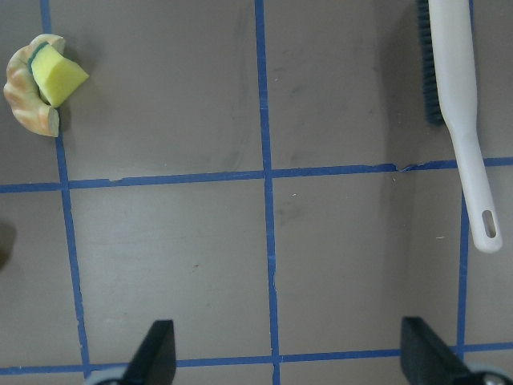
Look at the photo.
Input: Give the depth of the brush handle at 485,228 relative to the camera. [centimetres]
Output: I'd say 36.5 centimetres.
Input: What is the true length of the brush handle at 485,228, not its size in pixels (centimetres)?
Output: Around 12.2 centimetres, longest side.
